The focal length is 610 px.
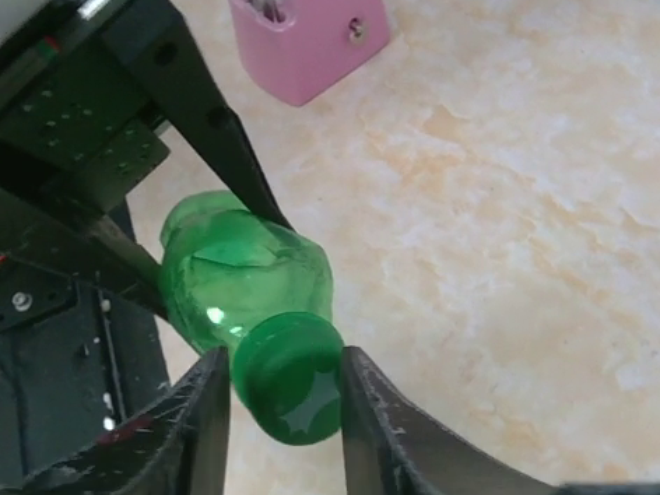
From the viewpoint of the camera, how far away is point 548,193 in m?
0.403

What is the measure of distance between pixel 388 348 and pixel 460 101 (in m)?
0.207

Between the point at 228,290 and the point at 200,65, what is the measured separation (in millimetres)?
67

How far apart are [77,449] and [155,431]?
1.034 feet

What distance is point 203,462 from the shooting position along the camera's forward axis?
8.2cm

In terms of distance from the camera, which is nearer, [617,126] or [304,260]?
[304,260]

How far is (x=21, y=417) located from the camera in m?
0.375

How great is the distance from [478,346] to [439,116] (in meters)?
0.186

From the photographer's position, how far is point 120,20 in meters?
0.162

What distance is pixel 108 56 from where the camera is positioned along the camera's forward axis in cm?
17.3

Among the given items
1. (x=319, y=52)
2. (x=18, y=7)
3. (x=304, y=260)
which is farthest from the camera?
(x=319, y=52)

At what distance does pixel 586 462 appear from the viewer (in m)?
0.309

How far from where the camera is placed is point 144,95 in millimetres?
201

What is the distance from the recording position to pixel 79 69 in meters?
0.168

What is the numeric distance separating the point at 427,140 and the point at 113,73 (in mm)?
300

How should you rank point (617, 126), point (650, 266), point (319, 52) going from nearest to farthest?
point (650, 266) → point (617, 126) → point (319, 52)

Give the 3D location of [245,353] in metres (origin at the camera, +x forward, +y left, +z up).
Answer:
(0.145, 0.021, -0.026)

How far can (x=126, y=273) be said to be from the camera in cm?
20.9

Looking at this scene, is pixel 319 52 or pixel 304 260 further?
pixel 319 52

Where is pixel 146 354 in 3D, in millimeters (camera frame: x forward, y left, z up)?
(394, 123, -71)

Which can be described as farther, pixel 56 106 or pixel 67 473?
pixel 56 106

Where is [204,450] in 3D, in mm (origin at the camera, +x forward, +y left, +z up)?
(84, 18, -29)

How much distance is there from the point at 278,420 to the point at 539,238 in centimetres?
28.4
